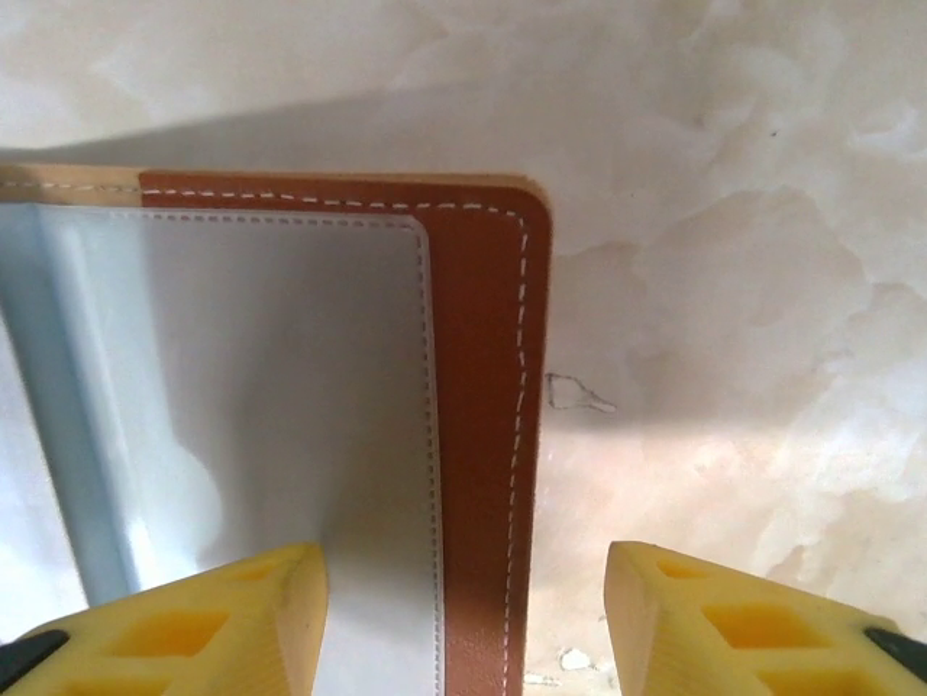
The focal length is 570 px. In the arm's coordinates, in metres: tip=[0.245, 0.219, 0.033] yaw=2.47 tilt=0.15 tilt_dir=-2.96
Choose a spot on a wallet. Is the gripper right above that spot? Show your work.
Wallet: at (252, 363)
Spot straight below the gripper: (463, 545)
Offset right in the picture: about -0.033 m
Offset up in the picture: about 0.032 m
Picture right, in the arm's axes = (cos(yaw), sin(yaw)) = (cos(2.47), sin(2.47)) = (-0.783, 0.622)
Picture up, in the arm's axes = (-sin(yaw), cos(yaw)) = (-0.622, -0.783)
Move = offset right * picture right + offset up * picture up = -0.033 * (-0.783, 0.622) + 0.032 * (-0.622, -0.783) = (0.006, -0.046) m
Target = tip + move = (0.245, 0.219) + (0.006, -0.046) = (0.251, 0.173) m
Length of the move = sqrt(0.006^2 + (-0.046)^2) = 0.046 m
Lined up (within 0.02 m)? 0.046 >= 0.02, so no
